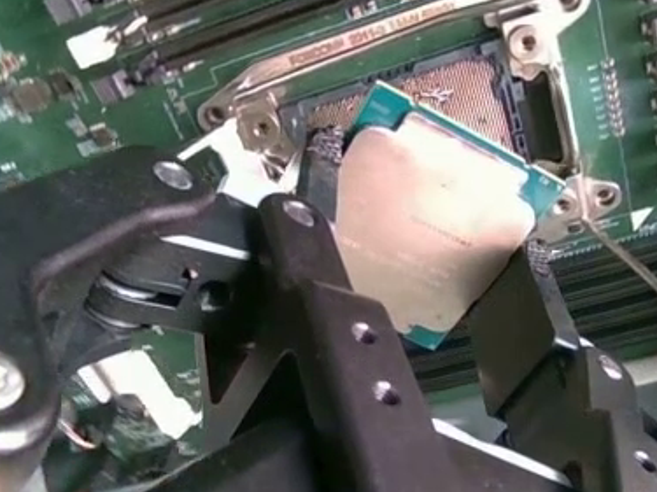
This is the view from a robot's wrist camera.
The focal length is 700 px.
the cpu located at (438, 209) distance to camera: 14.4 centimeters
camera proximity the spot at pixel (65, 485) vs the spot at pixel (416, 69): The spot at pixel (416, 69)
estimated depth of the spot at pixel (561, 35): 17.0 centimeters
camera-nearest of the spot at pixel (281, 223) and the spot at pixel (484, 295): The spot at pixel (281, 223)
